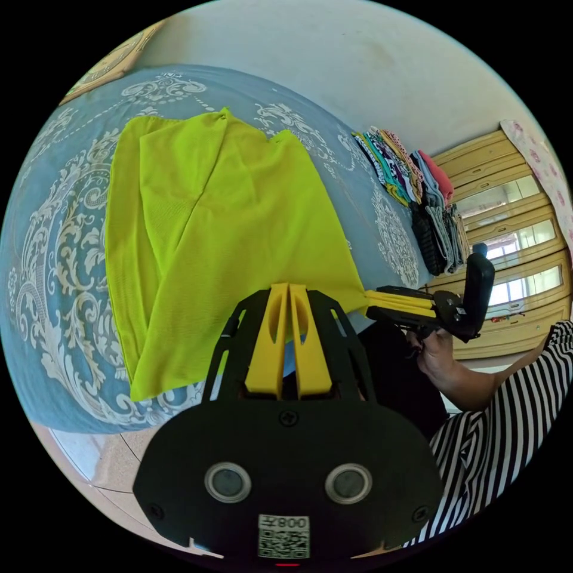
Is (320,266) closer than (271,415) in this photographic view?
No

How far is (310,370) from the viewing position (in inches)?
2.66

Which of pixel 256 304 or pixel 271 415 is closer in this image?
pixel 271 415

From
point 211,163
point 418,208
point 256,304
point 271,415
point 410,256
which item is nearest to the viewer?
point 271,415

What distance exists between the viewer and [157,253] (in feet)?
0.399

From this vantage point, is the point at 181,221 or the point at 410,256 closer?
the point at 181,221

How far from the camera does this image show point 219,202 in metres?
0.148

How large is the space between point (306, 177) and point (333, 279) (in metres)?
0.171

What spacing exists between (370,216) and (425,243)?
600mm

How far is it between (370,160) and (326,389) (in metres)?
0.968

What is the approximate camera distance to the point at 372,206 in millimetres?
458

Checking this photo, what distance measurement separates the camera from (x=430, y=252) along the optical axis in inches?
28.36

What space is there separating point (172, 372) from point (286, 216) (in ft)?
0.684

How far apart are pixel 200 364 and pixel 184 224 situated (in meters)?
0.125

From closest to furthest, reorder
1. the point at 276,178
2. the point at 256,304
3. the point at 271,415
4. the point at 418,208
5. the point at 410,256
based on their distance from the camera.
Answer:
the point at 271,415 → the point at 256,304 → the point at 276,178 → the point at 410,256 → the point at 418,208

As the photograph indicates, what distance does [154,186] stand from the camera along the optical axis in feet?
0.383

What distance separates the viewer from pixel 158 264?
0.406 feet

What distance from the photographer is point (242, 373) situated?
0.066 metres

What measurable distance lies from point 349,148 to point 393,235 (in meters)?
0.413

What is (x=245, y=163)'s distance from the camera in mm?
168

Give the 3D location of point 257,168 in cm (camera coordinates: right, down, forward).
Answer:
(-4.0, -15.6, 17.8)

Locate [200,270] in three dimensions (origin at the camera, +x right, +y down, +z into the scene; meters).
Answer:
(-0.073, -0.017, 0.127)

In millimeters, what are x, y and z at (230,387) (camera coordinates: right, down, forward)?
(-24, 40, 60)
